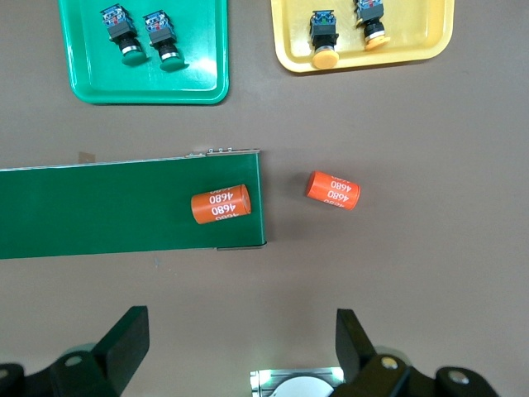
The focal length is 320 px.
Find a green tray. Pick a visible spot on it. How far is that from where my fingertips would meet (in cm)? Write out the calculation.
Where the fingertips would meet: at (245, 316), depth: about 16.4 cm
Green tray: at (100, 78), depth: about 52.4 cm
Ahead = object depth - fingertip depth = 52.4 - 16.4 = 36.0 cm
Right of the fingertips: about -26.4 cm
Down from the fingertips: about -25.9 cm
Total distance = sqrt(ahead^2 + right^2 + down^2) = sqrt(36.0^2 + (-26.4)^2 + (-25.9)^2) = 51.6 cm
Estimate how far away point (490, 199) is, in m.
0.566
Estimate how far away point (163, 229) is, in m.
0.516
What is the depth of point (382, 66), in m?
0.513
